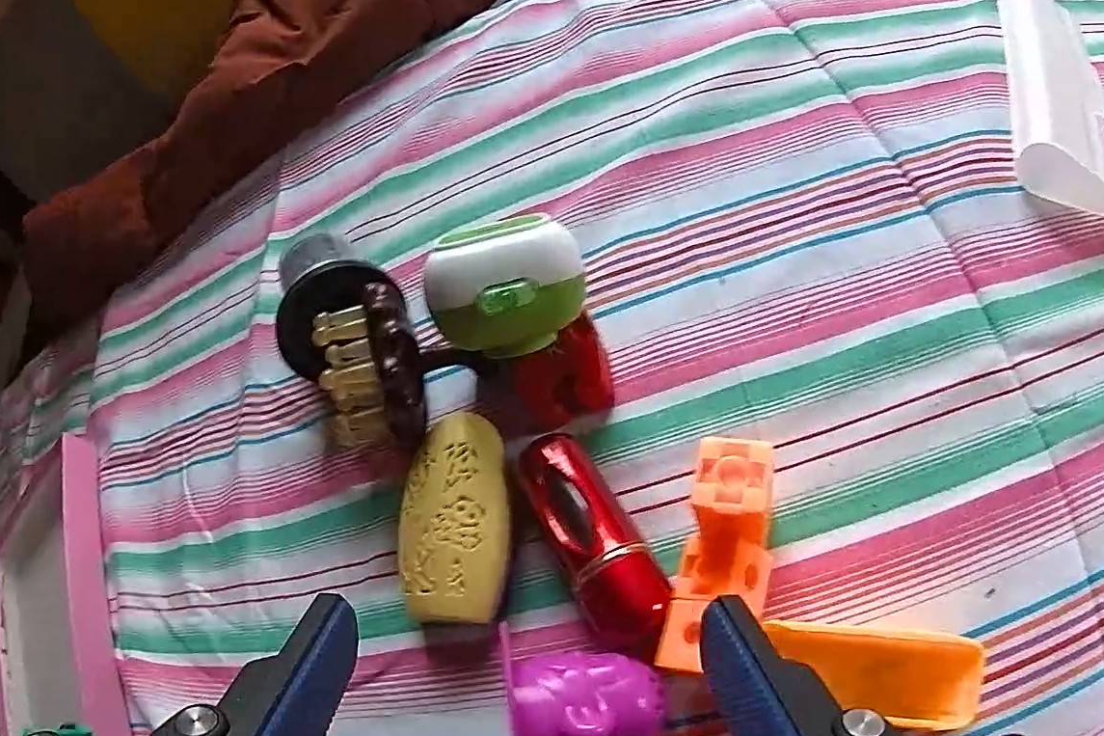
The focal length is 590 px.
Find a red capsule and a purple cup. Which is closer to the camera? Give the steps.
Red capsule: pixel (585, 529), depth ≈ 17.6 cm
Purple cup: pixel (580, 697), depth ≈ 14.8 cm
Compare the depths: 14.8 < 17.6
Answer: purple cup
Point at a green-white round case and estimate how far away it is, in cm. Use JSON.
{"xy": [504, 292], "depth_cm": 17.0}
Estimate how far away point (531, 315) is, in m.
0.177
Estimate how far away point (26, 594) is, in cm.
35.2
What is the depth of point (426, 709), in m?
0.196
